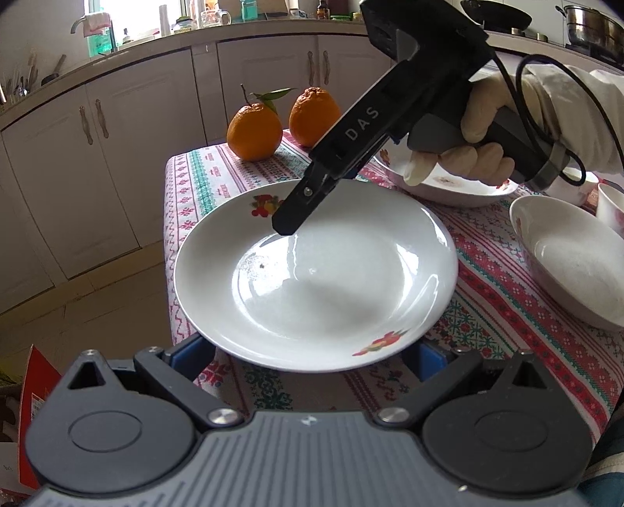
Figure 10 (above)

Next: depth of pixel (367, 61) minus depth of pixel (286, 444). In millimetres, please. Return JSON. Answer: {"estimate_mm": 955}
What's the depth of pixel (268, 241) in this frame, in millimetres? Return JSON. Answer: {"estimate_mm": 220}
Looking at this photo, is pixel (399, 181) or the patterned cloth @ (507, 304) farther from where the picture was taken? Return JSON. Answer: {"estimate": "pixel (399, 181)"}
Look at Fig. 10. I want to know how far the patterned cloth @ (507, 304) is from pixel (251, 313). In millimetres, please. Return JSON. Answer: {"estimate_mm": 177}
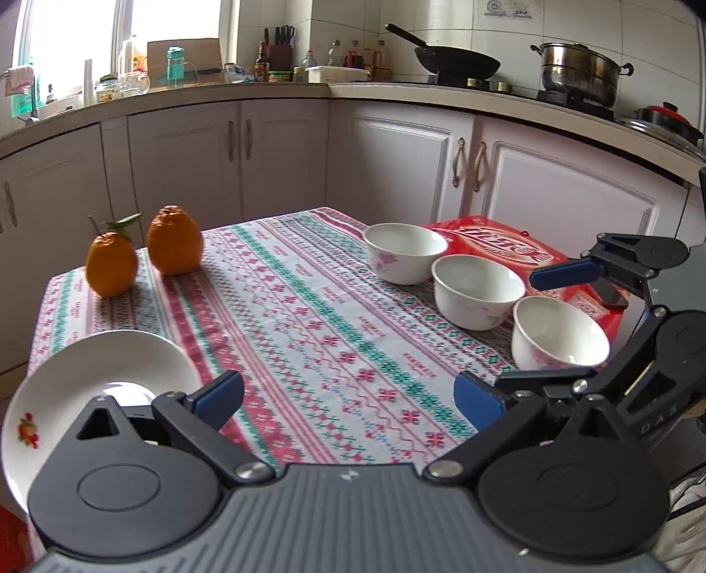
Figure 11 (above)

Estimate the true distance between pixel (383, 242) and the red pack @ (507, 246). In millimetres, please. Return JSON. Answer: {"estimate_mm": 300}
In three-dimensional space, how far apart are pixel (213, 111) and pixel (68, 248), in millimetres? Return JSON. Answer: {"estimate_mm": 642}
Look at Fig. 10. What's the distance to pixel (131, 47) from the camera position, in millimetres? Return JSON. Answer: {"estimate_mm": 583}
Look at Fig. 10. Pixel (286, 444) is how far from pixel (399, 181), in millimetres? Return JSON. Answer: {"estimate_mm": 268}
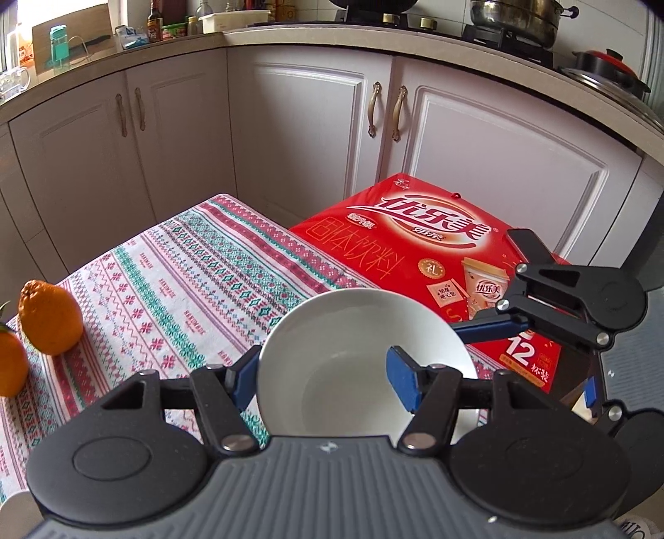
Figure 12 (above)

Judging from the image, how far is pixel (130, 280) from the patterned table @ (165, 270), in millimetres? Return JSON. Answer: {"estimate_mm": 52}
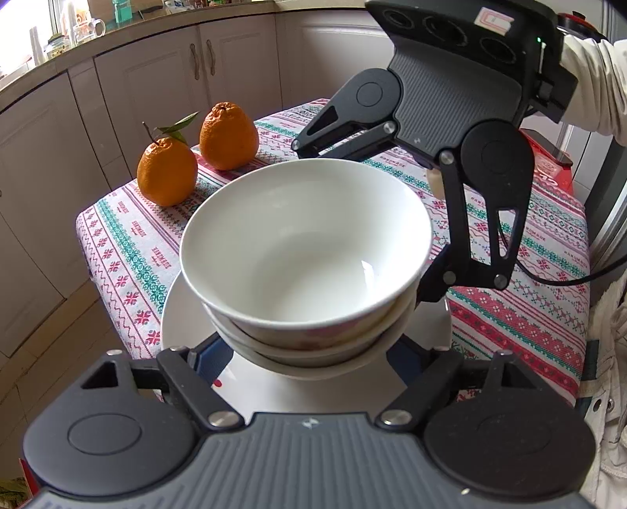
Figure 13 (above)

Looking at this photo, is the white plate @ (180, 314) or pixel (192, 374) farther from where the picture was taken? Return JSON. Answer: {"estimate": "white plate @ (180, 314)"}
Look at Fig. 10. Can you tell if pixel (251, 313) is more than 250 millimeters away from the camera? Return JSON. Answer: {"estimate": false}
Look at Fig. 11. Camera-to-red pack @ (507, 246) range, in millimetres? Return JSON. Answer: {"estimate_mm": 596}
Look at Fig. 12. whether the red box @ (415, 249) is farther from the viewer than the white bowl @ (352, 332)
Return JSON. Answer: {"estimate": true}
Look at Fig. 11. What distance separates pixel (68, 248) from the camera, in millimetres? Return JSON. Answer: {"estimate_mm": 740}
